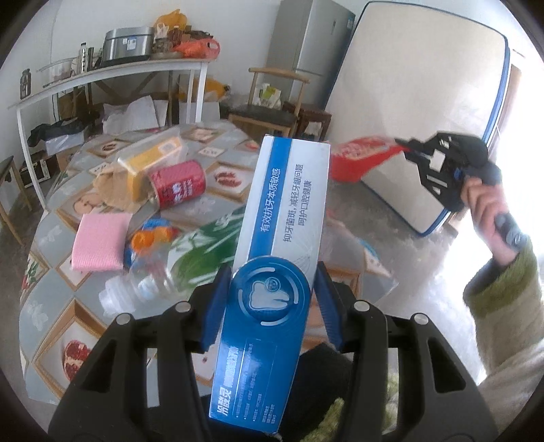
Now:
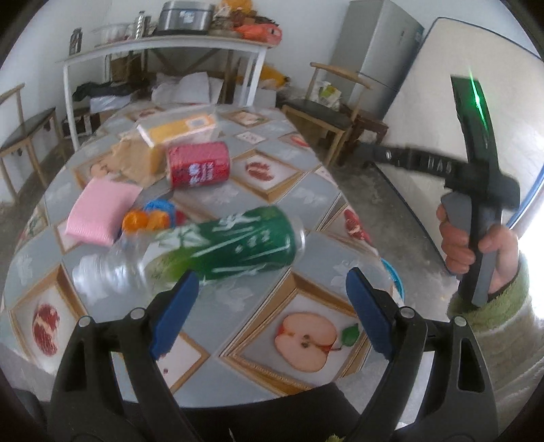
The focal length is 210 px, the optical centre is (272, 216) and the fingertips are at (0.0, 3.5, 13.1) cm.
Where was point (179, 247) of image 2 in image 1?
[192, 248]
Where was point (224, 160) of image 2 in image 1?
[200, 175]
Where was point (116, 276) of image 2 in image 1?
[142, 288]
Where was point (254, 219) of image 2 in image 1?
[242, 215]
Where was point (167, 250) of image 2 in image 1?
[184, 252]
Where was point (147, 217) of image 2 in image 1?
[151, 233]
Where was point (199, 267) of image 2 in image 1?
[212, 261]
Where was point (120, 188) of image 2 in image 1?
[113, 217]
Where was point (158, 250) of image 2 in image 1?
[177, 254]
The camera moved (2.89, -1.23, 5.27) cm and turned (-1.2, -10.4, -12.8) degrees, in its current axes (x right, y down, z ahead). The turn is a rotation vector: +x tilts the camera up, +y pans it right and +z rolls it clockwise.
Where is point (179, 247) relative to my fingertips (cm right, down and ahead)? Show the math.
Same point in image 1: (192, 248)
Lens distortion: small
Without the rotation = (192, 248) rotated by (1.2, 10.4, 12.8) degrees = (229, 229)
Parallax in x = 229 - 179 = 50 px
Pixels from centre = 229 - 272 = -43 px
Depth = (focal length * move right - pixels from centre * move ahead) / parallax = (210 * 2.89 - (-43) * 5.27) / 50 = (606.9 - (-226.61)) / 50 = 833.51 / 50 = 16.7 cm
Right of the camera ~ -8.1 cm
Down from the camera ~ 2.7 cm
Offset = (right, down, depth) - fingertips = (-8.1, 2.7, 16.7) - (0.0, 3.5, 13.1) = (-8.1, -0.8, 3.6) cm
Between the fingers? no
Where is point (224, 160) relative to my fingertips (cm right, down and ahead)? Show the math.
Same point in image 1: (200, 175)
Lens distortion: too large to triangulate
Depth ~ 29.3 cm
Right of the camera ~ -7.0 cm
Down from the camera ~ -8.1 cm
Offset = (right, down, depth) - fingertips = (-7.0, -8.1, 29.3) - (0.0, 3.5, 13.1) = (-7.0, -11.6, 16.2) cm
Between the fingers? no
